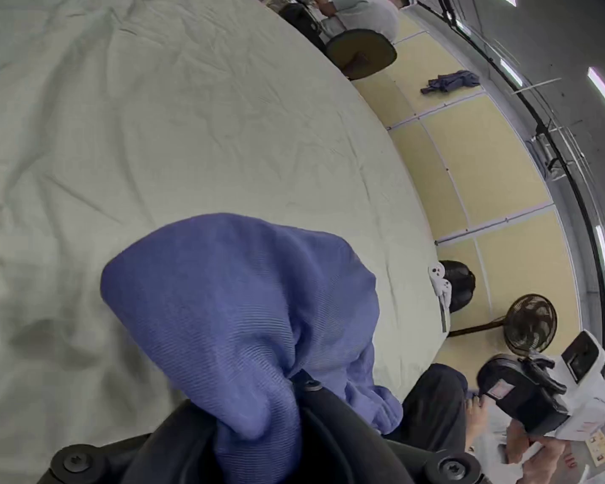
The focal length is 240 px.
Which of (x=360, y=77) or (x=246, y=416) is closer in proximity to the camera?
(x=246, y=416)

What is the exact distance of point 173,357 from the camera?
0.064m

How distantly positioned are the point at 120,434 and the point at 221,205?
154mm

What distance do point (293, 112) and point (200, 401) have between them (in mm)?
346

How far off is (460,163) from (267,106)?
170.2 cm

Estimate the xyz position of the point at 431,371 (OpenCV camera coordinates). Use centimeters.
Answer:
(29.0, 27.0, 43.1)

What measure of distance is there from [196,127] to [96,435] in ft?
0.687

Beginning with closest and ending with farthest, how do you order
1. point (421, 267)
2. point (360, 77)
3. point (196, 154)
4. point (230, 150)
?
point (196, 154) < point (230, 150) < point (421, 267) < point (360, 77)

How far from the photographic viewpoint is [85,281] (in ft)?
0.261

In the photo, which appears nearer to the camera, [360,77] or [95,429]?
[95,429]

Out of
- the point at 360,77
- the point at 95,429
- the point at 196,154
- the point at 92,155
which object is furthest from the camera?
the point at 360,77

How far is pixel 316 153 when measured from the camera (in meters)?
0.318

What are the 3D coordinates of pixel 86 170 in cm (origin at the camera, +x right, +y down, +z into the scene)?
(-11.4, -4.3, 9.1)

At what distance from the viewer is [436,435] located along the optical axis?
11.74 inches

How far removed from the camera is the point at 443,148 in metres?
1.524

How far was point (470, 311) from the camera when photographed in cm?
124.8

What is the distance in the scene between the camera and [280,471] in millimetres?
55

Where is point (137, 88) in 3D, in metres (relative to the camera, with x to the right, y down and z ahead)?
(-0.117, -0.121, 0.129)

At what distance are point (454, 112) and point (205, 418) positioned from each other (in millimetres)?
2166

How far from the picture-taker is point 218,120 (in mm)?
187

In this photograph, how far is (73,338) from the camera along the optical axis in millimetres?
66

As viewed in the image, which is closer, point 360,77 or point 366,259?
point 366,259

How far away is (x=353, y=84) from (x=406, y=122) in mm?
761
